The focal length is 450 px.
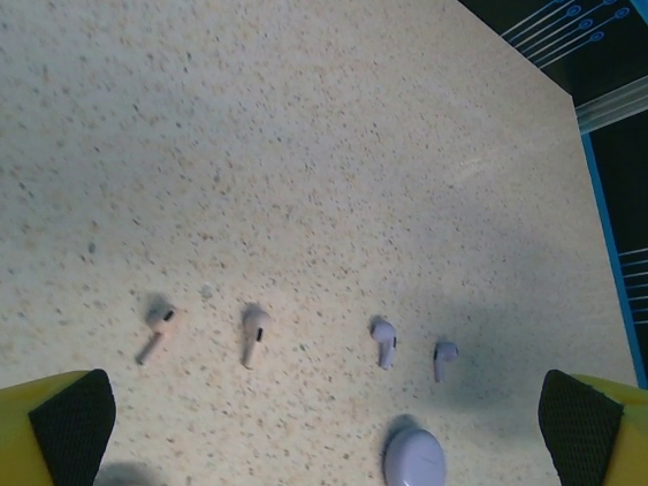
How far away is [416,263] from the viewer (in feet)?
1.24

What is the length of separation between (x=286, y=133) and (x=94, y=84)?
128mm

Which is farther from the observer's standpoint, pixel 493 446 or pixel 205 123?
pixel 493 446

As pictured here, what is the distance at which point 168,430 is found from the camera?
22.3cm

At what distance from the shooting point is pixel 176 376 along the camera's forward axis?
231 millimetres

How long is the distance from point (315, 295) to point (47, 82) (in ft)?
0.65

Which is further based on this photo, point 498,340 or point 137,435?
point 498,340

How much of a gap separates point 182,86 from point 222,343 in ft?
0.52

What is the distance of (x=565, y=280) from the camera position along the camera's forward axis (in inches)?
22.06

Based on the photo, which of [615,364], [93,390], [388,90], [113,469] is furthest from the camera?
[615,364]

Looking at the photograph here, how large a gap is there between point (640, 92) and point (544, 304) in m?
0.47

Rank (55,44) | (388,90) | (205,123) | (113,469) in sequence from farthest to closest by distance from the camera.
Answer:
(388,90)
(205,123)
(55,44)
(113,469)

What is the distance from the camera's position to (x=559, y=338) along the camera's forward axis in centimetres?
51.2

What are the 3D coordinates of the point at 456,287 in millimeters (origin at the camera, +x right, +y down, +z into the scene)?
(119, 40, 407)

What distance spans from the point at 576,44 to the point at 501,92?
0.601 feet

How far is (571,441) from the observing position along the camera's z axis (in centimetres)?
8.4

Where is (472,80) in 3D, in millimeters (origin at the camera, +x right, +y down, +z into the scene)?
(180, -197, 537)

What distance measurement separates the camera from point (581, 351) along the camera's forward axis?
0.54 m

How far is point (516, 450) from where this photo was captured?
1.322 feet

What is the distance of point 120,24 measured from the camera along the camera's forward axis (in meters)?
0.26

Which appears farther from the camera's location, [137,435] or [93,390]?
[137,435]

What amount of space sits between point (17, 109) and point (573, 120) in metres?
0.79

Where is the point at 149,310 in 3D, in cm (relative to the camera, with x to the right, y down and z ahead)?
(-9.0, 3.5, 23.1)
